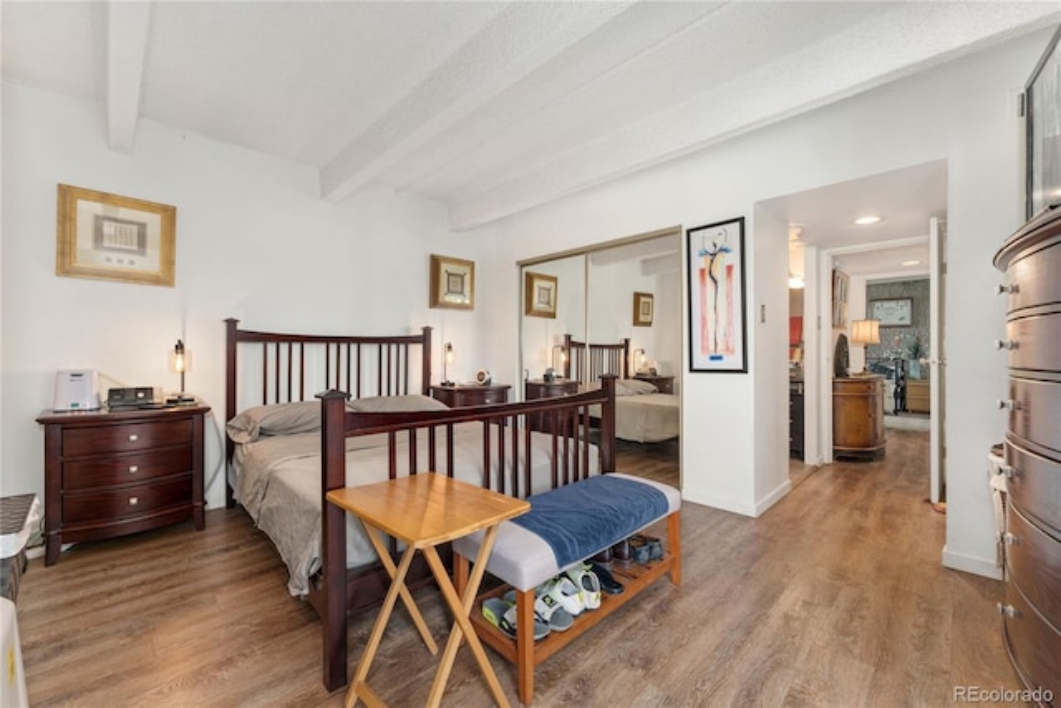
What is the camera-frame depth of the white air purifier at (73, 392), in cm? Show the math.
Edges: (54, 390), (98, 390)
Actual size across the line of sight ≈ 25.1 cm
Apparent size = 98 - 54 = 44 px
Focal length ≈ 450 px
Depth = focal length · actual size / apparent size = 450 · 25.1 / 44 = 256.7 cm
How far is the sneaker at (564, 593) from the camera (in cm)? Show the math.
Edges: (543, 584), (584, 610)
Actual size across the line of sight ≈ 18.7 cm
Apparent size = √((584 - 543)² + (610 - 584)²) = 49 px
Depth = focal length · actual size / apparent size = 450 · 18.7 / 49 = 171.7 cm
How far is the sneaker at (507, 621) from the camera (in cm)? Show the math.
Edges: (481, 602), (546, 637)
Actual size across the line of sight ≈ 27.3 cm
Apparent size = √((546 - 481)² + (637 - 602)²) = 74 px
Depth = focal length · actual size / apparent size = 450 · 27.3 / 74 = 166.0 cm
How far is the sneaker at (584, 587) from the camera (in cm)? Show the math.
Edges: (574, 565), (599, 608)
Actual size across the line of sight ≈ 19.8 cm
Apparent size = √((599 - 574)² + (608 - 565)²) = 50 px
Depth = focal length · actual size / apparent size = 450 · 19.8 / 50 = 178.2 cm
